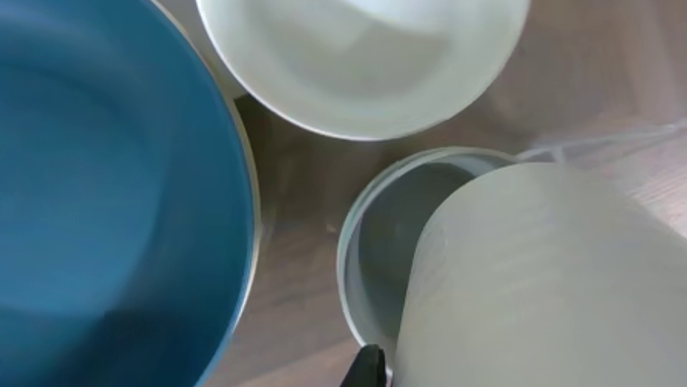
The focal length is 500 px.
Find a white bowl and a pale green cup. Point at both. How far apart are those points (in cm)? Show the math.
White bowl: pixel (361, 17), depth ≈ 22.0 cm
Pale green cup: pixel (374, 231), depth ≈ 24.9 cm
Gap in the image plane ≈ 9.6 cm
Depth gap = 24.9 − 22.0 = 2.9 cm
Total distance = √(gap in the image plane² + depth gap²) = √(9.6² + 2.9²) = 10.0 cm
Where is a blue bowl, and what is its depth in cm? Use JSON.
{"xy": [46, 209], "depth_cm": 21.0}
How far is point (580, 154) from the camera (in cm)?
26.4
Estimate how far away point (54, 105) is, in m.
0.206
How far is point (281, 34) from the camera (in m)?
0.206
